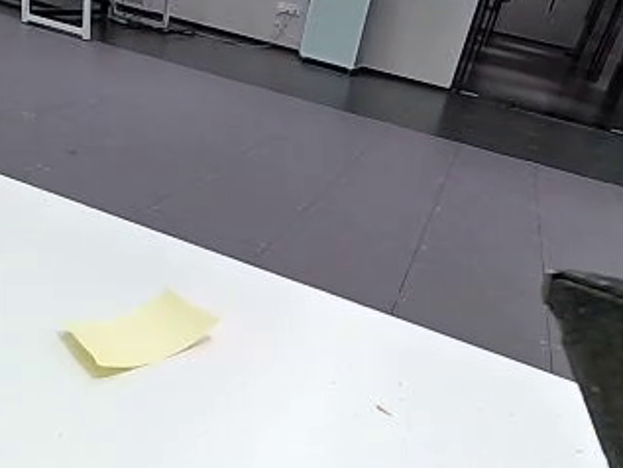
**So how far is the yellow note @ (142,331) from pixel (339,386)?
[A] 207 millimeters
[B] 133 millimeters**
[B]

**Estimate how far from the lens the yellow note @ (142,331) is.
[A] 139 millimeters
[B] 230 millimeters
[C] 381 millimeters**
[C]

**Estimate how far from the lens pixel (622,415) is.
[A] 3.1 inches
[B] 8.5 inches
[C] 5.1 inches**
[A]

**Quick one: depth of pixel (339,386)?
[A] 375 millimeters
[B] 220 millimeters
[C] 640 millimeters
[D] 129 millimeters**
[A]

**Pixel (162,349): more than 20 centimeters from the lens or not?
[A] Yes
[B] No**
[A]

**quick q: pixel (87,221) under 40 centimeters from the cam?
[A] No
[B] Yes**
[A]

